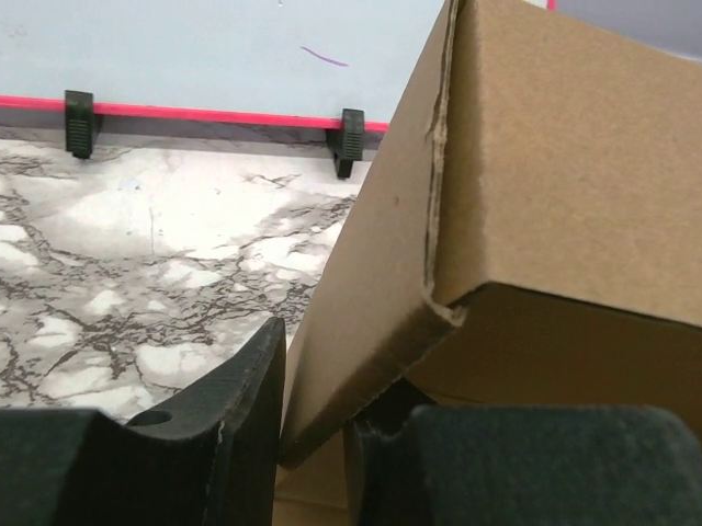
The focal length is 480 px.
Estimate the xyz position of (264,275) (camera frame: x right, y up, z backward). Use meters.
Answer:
(-0.046, -0.007, -0.250)

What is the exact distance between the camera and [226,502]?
0.211 feet

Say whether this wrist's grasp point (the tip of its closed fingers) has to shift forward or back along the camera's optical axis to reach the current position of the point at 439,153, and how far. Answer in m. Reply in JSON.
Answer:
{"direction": "back", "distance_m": 0.082}

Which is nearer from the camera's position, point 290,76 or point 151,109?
point 151,109

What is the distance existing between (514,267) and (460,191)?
1.3cm

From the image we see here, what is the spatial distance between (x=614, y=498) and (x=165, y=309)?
0.220 metres

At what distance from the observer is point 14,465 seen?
0.101 feet

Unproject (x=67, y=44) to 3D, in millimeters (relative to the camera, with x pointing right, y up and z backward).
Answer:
(-147, 113, -240)

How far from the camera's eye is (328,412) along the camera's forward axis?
0.088 m

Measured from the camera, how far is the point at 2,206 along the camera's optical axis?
0.231m

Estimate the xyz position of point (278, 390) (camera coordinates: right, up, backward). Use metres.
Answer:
(-0.018, -0.032, -0.119)

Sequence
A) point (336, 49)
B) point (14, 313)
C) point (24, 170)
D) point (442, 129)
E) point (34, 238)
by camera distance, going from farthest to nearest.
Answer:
point (336, 49), point (24, 170), point (34, 238), point (14, 313), point (442, 129)

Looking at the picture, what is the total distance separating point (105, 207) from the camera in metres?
0.247

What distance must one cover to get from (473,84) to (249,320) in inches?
7.32

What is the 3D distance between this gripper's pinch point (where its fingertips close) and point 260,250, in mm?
120

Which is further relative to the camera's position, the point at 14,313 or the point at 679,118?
the point at 14,313

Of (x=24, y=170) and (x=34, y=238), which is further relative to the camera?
(x=24, y=170)

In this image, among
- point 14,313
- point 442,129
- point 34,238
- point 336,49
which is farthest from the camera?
point 336,49

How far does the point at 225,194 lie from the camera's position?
27.4 centimetres

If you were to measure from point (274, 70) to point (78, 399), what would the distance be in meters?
0.200

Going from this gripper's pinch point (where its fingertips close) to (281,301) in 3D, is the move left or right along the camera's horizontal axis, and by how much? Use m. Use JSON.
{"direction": "left", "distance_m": 0.024}

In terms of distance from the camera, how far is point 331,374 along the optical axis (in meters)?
0.089

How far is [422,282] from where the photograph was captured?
0.187 ft

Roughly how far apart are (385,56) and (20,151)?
216 millimetres

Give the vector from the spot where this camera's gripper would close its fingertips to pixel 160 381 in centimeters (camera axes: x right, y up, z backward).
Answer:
(-7.1, -3.2, -5.6)

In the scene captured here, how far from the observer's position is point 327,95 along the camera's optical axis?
0.944 ft
